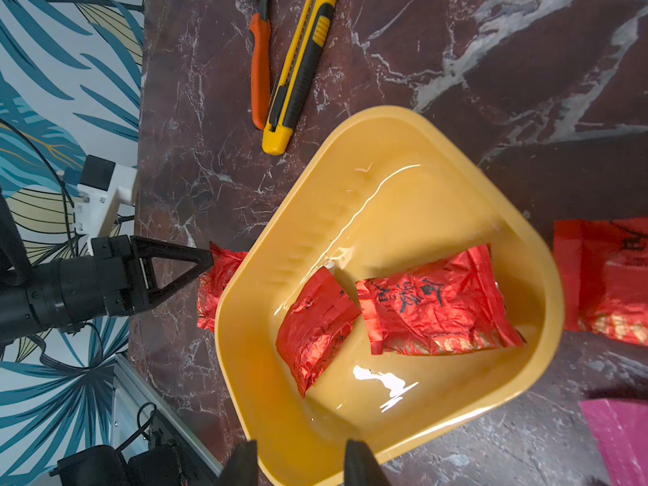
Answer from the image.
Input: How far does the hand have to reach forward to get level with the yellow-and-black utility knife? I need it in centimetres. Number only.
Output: 27.2
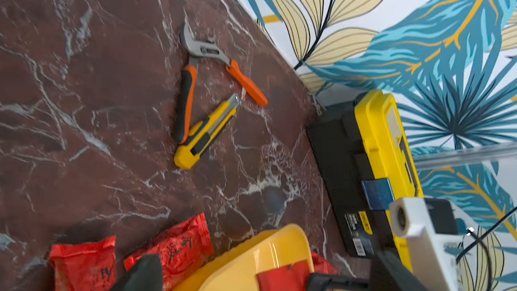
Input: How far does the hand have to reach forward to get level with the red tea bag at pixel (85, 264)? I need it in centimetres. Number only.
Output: 9.9
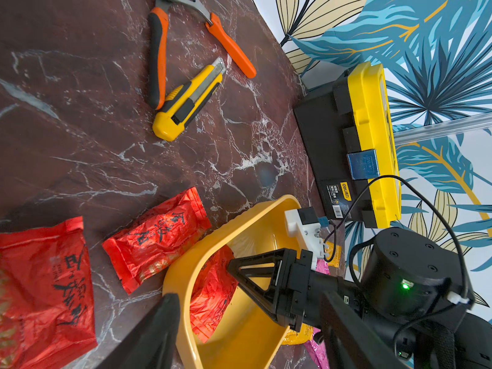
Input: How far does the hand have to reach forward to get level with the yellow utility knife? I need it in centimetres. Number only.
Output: 20.5
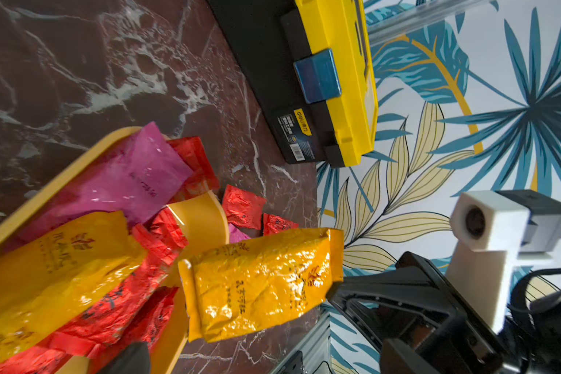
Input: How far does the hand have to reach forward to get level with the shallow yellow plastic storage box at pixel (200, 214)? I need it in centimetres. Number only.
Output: 19.4
